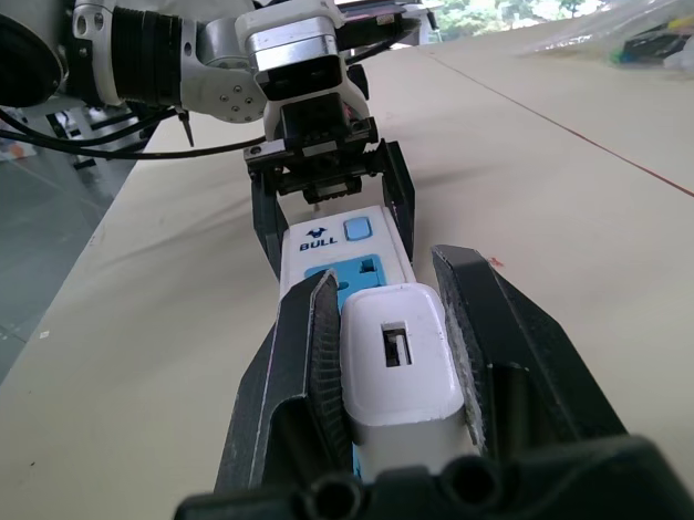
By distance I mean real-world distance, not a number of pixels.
distance the spot at pixel x=478, y=428 to the spot at pixel x=281, y=246: 6 in
measured depth of the spot at pixel x=271, y=130: 10 in
nearer the camera, the spot at pixel x=345, y=269 or the spot at pixel x=478, y=428: the spot at pixel x=478, y=428
nearer the camera, the spot at pixel x=486, y=447 or the spot at pixel x=281, y=246: the spot at pixel x=486, y=447
Distance (the spot at pixel x=300, y=412, the spot at pixel x=345, y=269): 5 in
depth of the spot at pixel x=317, y=353: 3 in
